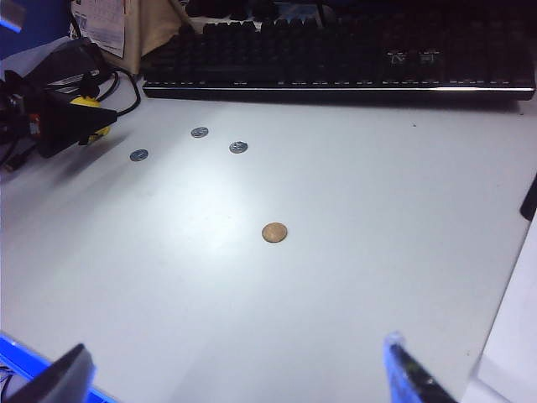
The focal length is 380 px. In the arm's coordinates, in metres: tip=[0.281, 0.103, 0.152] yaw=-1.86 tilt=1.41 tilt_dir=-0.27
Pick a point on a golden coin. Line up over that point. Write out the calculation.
Golden coin: at (274, 232)
Going straight down, the gripper lands: below the image
Error right in the image ≈ -0.008 m
Error up in the image ≈ 0.164 m
Image right, in the arm's axes = (cos(yaw), sin(yaw)) = (cos(-1.86), sin(-1.86)) = (-0.285, -0.958)
Image up, in the arm's axes = (-sin(yaw), cos(yaw)) = (0.958, -0.285)
Move = error right · image right + error up · image up = -0.008 · (-0.285, -0.958) + 0.164 · (0.958, -0.285) = (0.159, -0.039) m
New position = tip + move = (0.281, 0.103) + (0.159, -0.039) = (0.440, 0.064) m
Length of the move = √(0.159² + (-0.039)²) = 0.164 m
Lined up before moving (within 0.02 m)? 0.164 ≥ 0.02, so no
